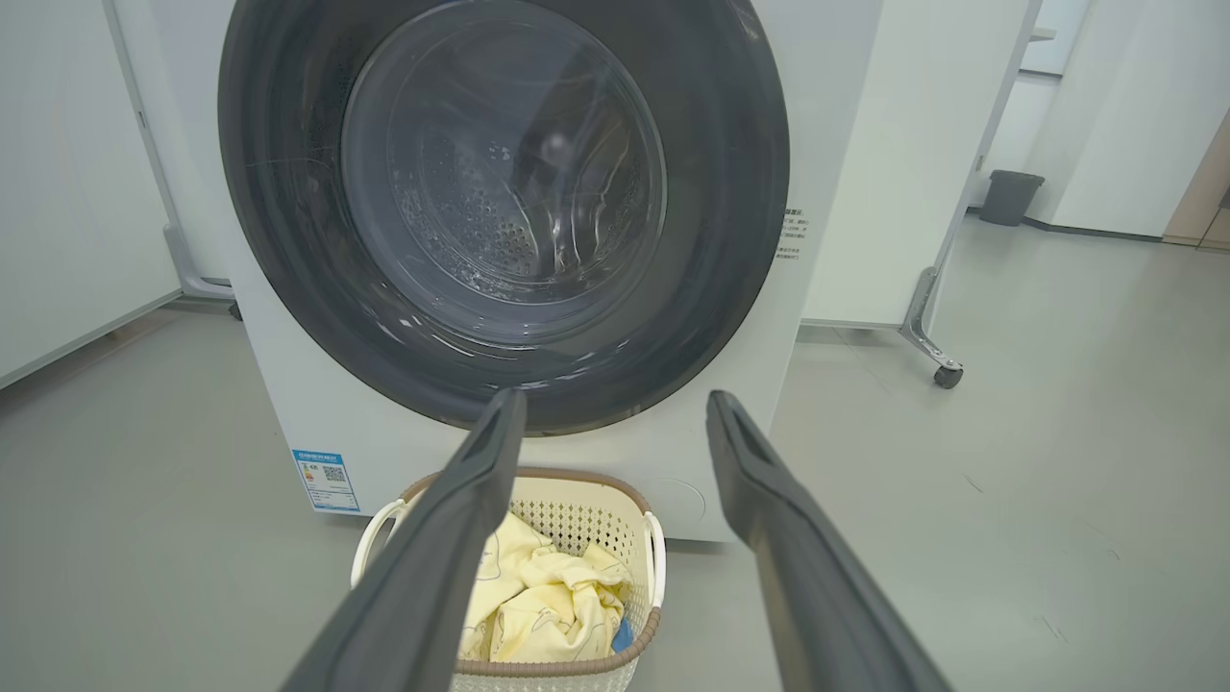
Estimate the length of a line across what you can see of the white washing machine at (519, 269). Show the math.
Physical size: about 57.0 cm
Opposite edges: (229, 269), (811, 269)
Size in pixels = 811 - 229 = 582 px
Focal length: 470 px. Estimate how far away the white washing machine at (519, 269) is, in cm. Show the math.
Distance from the camera = focal length * physical size / size in pixels = 470 * 57.0 / 582 = 46.0 cm
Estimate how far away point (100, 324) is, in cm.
94.4
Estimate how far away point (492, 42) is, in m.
0.374
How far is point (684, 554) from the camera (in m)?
0.642
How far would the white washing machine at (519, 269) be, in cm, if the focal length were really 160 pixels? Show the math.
Distance from the camera = focal length * physical size / size in pixels = 160 * 57.0 / 582 = 15.7 cm
